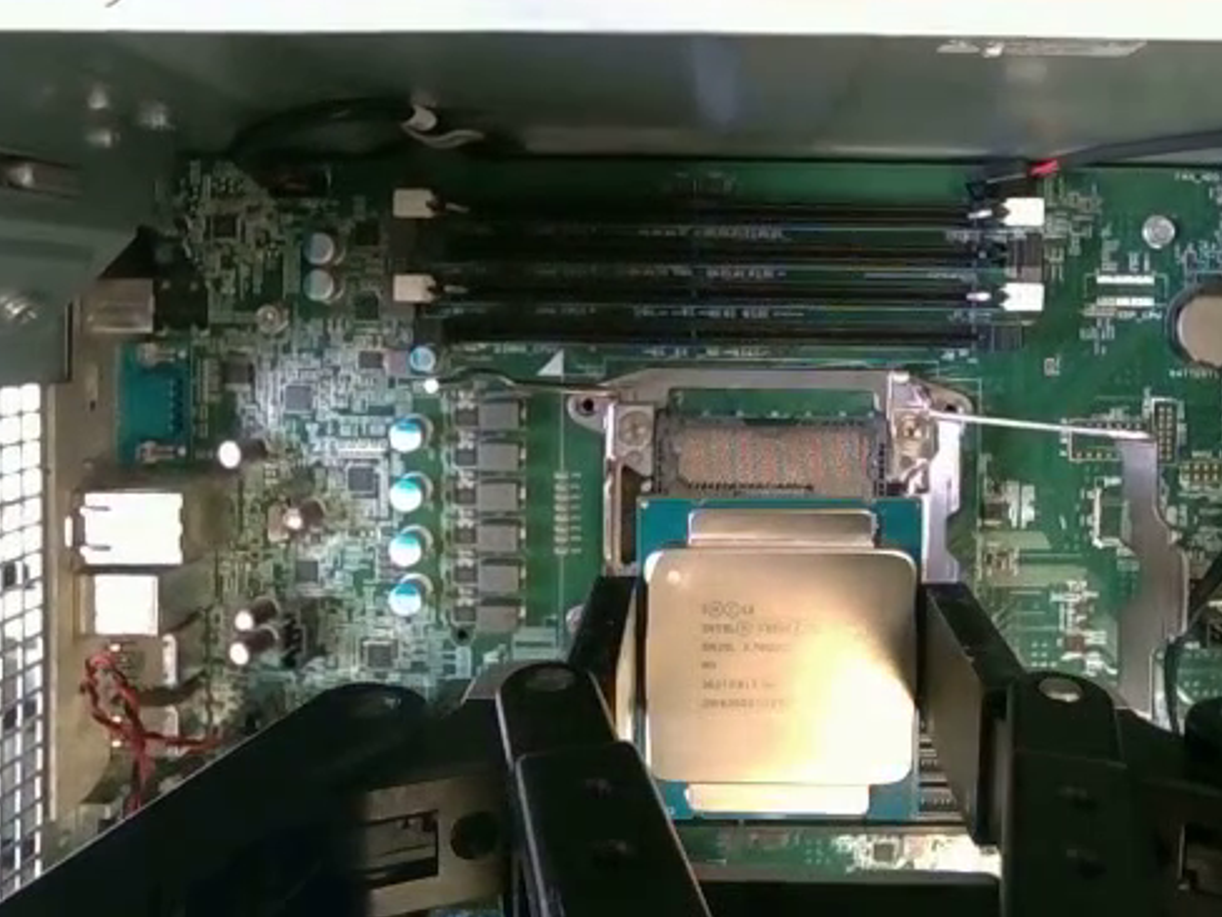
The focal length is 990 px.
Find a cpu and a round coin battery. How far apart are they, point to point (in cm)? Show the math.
Cpu: at (780, 680), depth ≈ 13.7 cm
Round coin battery: at (1215, 324), depth ≈ 25.1 cm
Gap across the image ≈ 13.0 cm
Depth gap = 25.1 − 13.7 = 11.4 cm
Total distance = √(gap across the image² + depth gap²) = √(13.0² + 11.4²) = 17.3 cm
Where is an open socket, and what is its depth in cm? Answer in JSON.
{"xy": [770, 454], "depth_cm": 25.2}
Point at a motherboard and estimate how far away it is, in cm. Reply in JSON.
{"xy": [1108, 547], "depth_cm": 25.7}
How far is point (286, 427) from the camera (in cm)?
25.8
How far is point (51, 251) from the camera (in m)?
0.187
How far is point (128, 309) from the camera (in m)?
0.233
